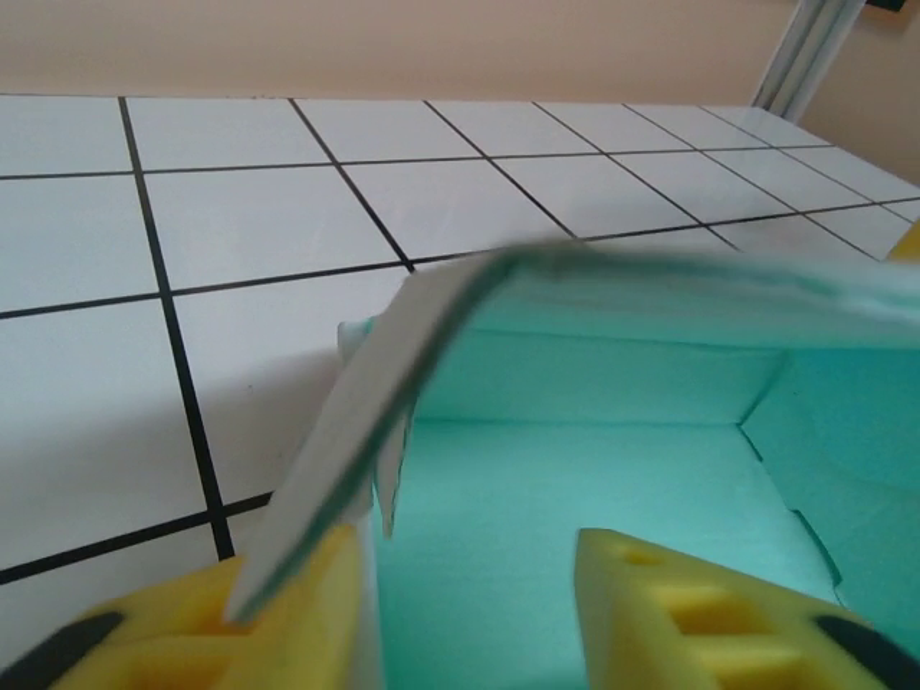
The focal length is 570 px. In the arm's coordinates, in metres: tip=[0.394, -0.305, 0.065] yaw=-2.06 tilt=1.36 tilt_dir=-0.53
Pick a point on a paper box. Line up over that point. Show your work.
Paper box: pixel (710, 408)
Where the gripper would land: (416, 687)
Offset right in the image ≈ 0.100 m
Offset up in the image ≈ 0.094 m
Image right, in the arm's axes = (cos(yaw), sin(yaw)) = (cos(-2.06), sin(-2.06)) = (-0.470, -0.883)
Image up, in the arm's axes = (-sin(yaw), cos(yaw)) = (0.883, -0.470)
Move = offset right × image right + offset up × image up = 0.100 × (-0.470, -0.883) + 0.094 × (0.883, -0.470) = (0.036, -0.132) m
Target = tip + move = (0.394, -0.305) + (0.036, -0.132) = (0.430, -0.437) m
Distance to move = √(0.036² + (-0.132)²) = 0.137 m
Lined up to begin with (within 0.02 m)? 0.137 ≥ 0.02, so no
